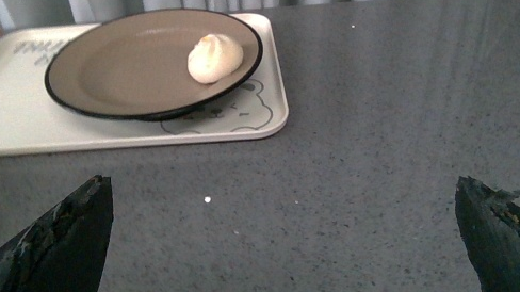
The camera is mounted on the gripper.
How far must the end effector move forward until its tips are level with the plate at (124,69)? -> 14.7 in
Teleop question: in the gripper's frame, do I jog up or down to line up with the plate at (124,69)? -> down
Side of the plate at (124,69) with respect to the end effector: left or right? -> left
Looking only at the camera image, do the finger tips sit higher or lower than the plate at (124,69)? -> lower
